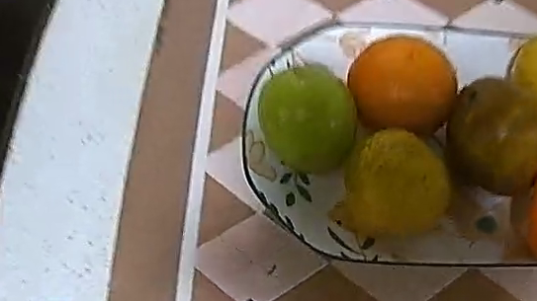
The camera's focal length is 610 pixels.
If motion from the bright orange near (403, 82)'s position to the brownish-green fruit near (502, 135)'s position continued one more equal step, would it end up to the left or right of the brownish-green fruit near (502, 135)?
right
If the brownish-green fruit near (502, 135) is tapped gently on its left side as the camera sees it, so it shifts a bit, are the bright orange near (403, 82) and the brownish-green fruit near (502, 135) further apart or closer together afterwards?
further apart
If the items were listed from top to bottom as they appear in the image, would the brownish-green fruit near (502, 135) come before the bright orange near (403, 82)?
no
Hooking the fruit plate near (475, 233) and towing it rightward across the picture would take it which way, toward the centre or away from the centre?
away from the centre
